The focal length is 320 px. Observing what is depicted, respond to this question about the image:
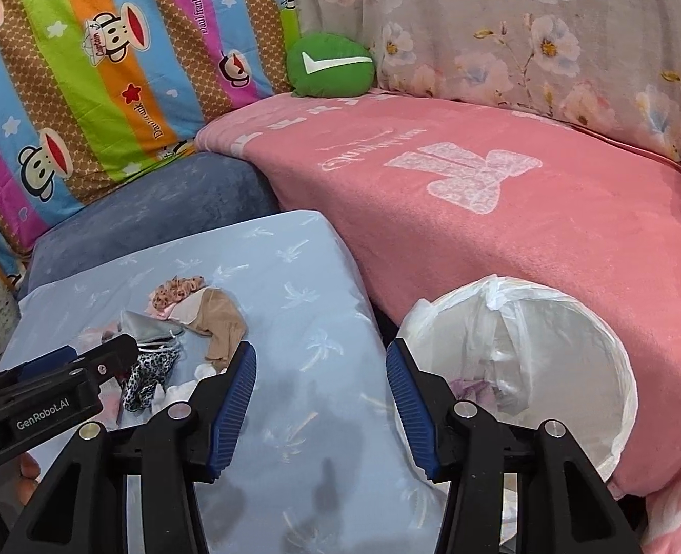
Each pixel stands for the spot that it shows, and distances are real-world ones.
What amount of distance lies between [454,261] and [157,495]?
1.317 ft

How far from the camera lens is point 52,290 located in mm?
457

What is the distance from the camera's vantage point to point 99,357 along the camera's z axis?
12.9 cm

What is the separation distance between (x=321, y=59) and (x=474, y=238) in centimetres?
105.0

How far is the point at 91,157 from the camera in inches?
28.00

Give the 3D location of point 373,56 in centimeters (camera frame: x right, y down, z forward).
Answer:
(14.2, -86.9, 103.3)

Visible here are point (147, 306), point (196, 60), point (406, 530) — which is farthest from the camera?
point (196, 60)

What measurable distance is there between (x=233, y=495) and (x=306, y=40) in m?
1.39

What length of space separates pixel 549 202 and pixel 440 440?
1.481ft

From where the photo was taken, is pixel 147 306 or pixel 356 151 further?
pixel 356 151

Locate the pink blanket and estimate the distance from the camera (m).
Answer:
[523,235], 0.342 m

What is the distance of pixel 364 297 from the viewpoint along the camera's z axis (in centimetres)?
38.4

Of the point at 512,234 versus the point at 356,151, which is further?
the point at 356,151

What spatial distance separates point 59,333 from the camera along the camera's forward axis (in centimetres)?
35.4

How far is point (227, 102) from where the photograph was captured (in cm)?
97.3

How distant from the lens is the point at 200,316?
0.33 meters

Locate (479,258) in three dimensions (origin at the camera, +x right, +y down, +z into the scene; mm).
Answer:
(171, -22, 365)

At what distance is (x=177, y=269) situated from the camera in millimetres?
437
